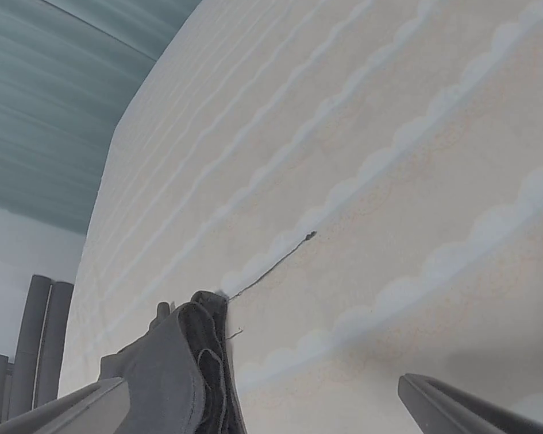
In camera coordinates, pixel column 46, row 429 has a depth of 2 inches.
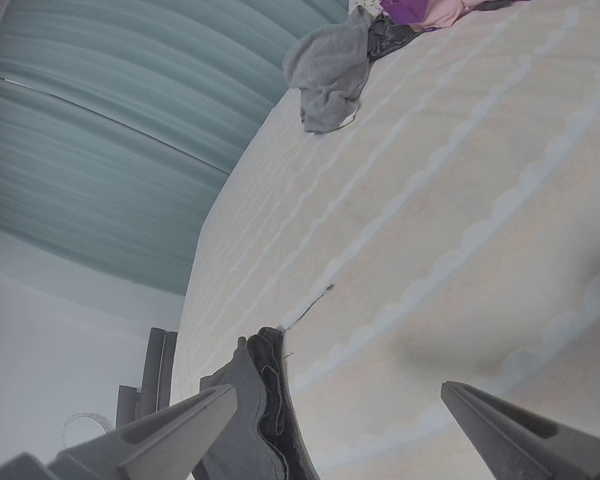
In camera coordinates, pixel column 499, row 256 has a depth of 4 inches.
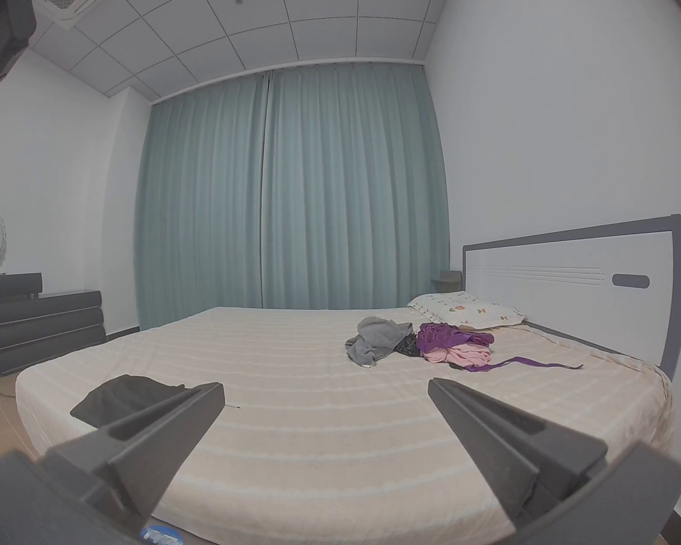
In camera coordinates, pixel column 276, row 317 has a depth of 55 inches.
